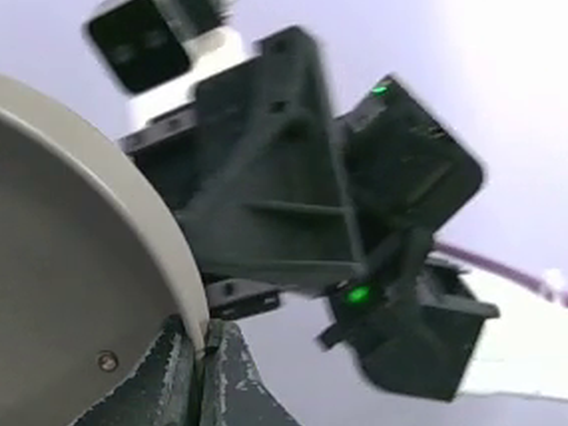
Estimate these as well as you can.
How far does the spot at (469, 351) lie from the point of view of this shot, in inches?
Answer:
Approximately 16.3 inches.
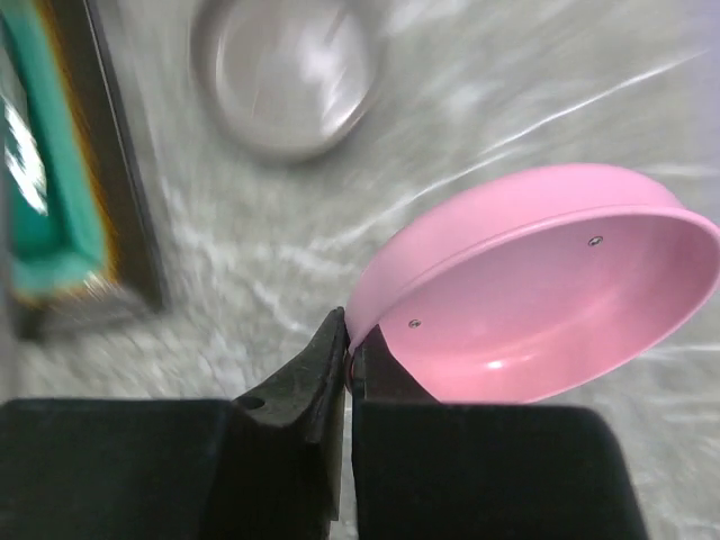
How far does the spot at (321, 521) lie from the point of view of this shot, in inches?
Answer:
Approximately 3.1 inches.
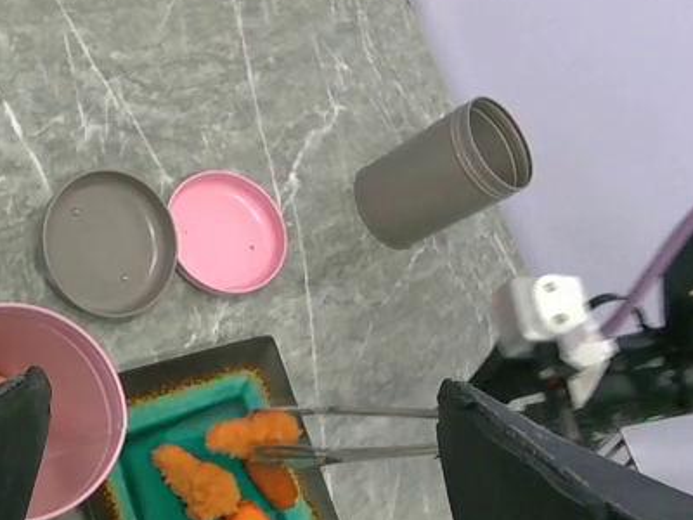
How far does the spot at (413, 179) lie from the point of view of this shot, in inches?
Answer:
Approximately 27.9 inches.
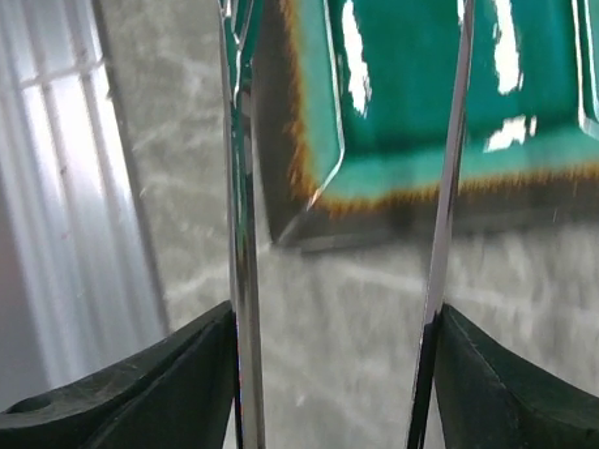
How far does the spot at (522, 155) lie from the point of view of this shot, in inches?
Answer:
Approximately 9.4 inches.
